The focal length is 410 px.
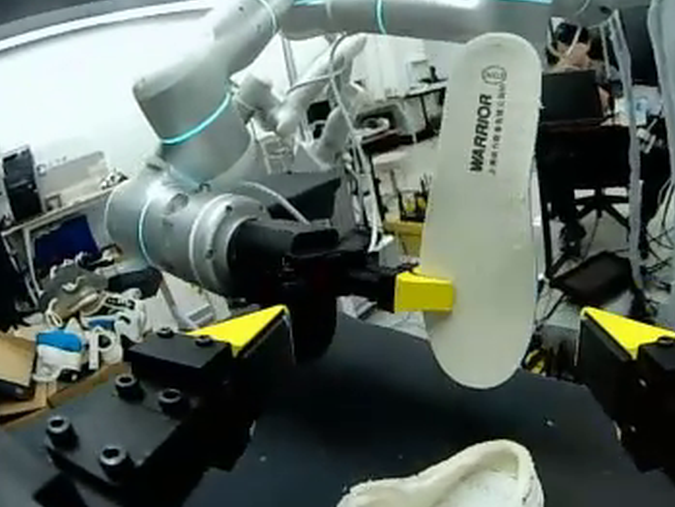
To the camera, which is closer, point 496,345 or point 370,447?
point 496,345

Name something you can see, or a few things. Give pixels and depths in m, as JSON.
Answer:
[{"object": "insole", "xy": [482, 202], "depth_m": 0.251}]

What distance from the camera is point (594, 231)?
1.976 m

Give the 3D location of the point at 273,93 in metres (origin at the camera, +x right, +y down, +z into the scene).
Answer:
(-0.248, -0.556, 1.385)

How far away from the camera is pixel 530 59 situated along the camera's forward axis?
0.220 m

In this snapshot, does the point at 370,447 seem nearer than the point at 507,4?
Yes

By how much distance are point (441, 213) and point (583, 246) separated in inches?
79.51

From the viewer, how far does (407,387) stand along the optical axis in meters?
0.423

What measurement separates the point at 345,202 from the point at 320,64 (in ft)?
2.793

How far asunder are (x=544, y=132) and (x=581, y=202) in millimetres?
793

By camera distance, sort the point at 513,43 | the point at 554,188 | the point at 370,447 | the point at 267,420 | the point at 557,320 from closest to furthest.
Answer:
the point at 513,43
the point at 370,447
the point at 267,420
the point at 557,320
the point at 554,188

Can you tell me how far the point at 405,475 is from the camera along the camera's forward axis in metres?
0.320

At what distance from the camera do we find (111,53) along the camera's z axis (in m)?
3.643

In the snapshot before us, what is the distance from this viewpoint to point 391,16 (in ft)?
1.787

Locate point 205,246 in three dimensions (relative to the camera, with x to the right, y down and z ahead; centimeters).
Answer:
(-11.6, -0.2, 34.7)

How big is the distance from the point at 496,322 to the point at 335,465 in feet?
0.696

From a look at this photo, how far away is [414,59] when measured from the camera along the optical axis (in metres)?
5.979

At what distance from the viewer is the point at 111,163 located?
3.929m
